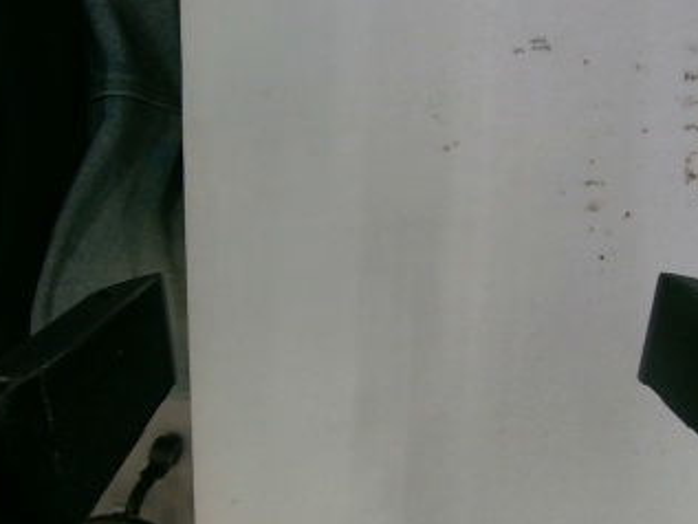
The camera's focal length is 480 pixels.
(1) The spot at pixel (108, 126) is how far from the camera?
Solution: about 32.9 cm
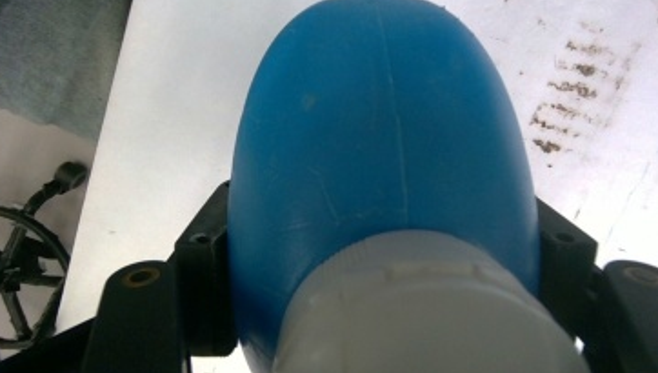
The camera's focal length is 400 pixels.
(2) The spot at pixel (313, 242) is how far from the camera?
Solution: about 6.9 cm
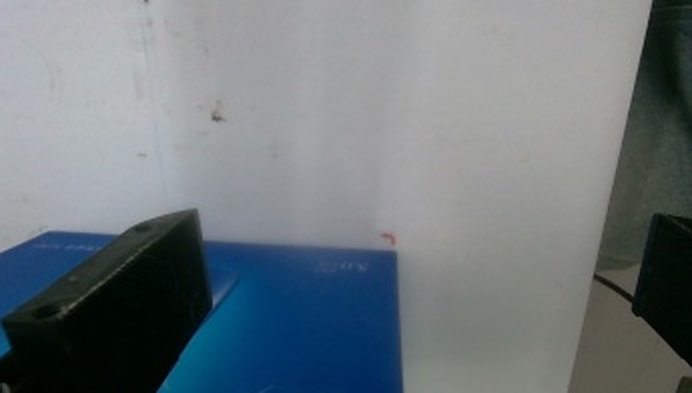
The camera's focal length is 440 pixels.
(3) The spot at pixel (67, 243) is how far from the camera?
Solution: about 29.7 cm
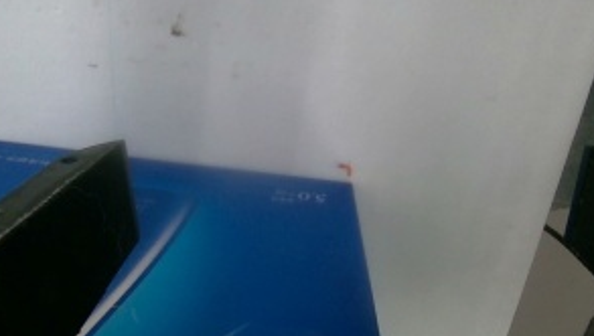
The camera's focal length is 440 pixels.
(4) The spot at pixel (270, 154) is how far from the camera?
Solution: about 29.0 cm
